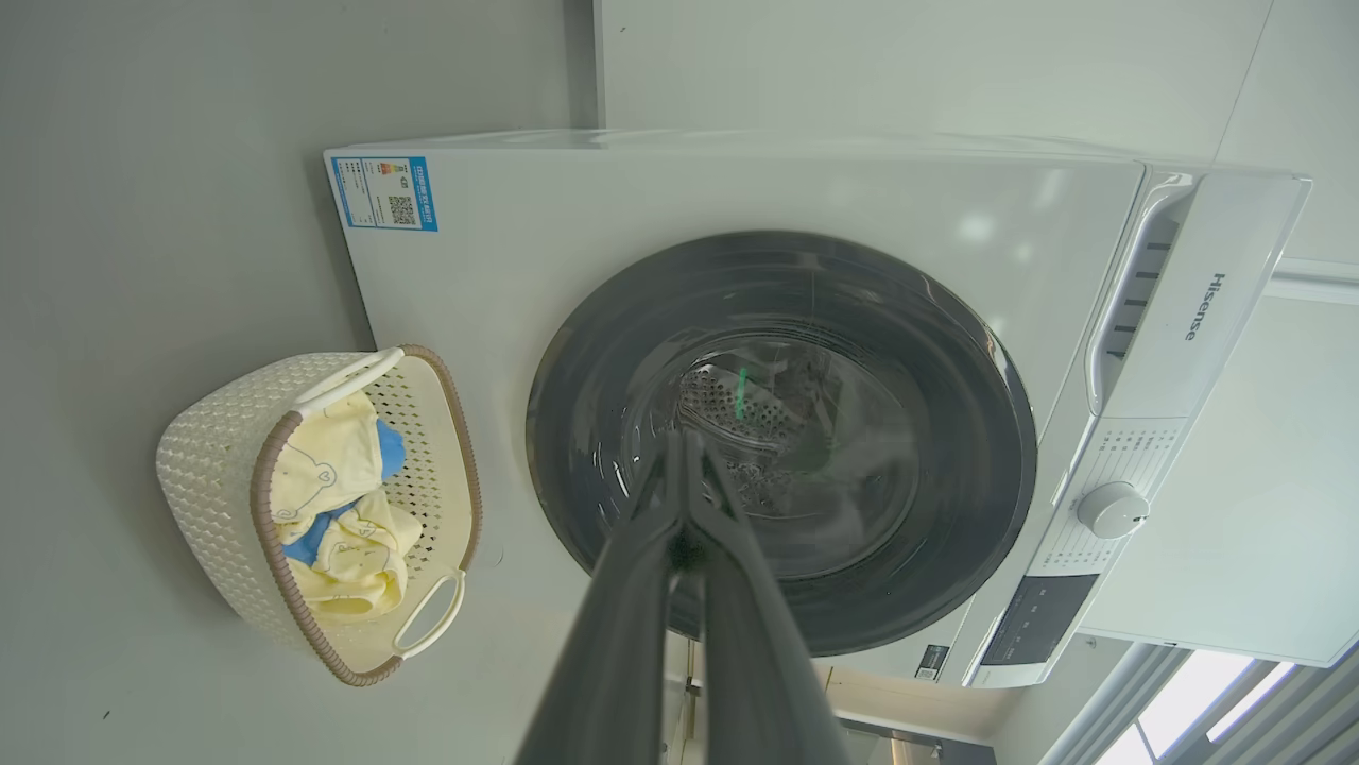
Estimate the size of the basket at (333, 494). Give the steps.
True size ≈ 31.5 cm
Opposite edges: (275, 362), (406, 657)
Size in pixels = √((406 - 275)² + (657 - 362)²) = 323 px
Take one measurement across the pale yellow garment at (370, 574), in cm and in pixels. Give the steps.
True size ≈ 10.7 cm
Opposite edges: (330, 524), (396, 606)
Size in pixels = √((396 - 330)² + (606 - 524)²) = 105 px
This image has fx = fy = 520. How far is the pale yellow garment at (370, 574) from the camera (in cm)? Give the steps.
Distance = focal length · true size / size in pixels = 520 · 10.7 / 105 = 53.0 cm
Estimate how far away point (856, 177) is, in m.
0.41
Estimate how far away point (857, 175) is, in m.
0.41
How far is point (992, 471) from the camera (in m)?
0.47
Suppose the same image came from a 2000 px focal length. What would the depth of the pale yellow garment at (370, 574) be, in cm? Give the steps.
Distance = focal length · true size / size in pixels = 2000 · 10.7 / 105 = 203.8 cm
